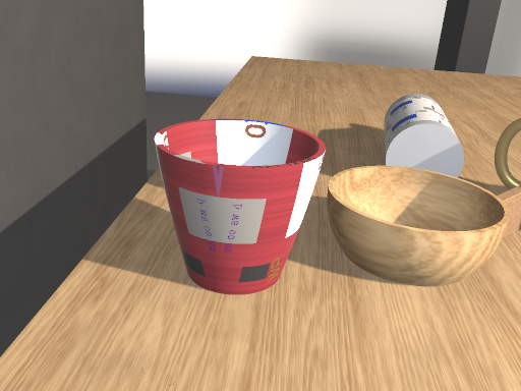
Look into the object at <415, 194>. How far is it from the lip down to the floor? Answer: 0.04 meters
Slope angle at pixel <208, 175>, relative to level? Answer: 81 degrees
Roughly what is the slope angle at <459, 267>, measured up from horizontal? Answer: 71 degrees
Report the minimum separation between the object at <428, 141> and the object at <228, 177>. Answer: 0.16 meters
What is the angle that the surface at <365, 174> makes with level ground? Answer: 87 degrees
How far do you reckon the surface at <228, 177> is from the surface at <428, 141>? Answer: 0.26 meters
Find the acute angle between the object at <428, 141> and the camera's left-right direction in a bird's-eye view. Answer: 78 degrees
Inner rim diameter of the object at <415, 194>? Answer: 0.11 meters
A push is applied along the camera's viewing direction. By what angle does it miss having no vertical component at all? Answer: 22 degrees
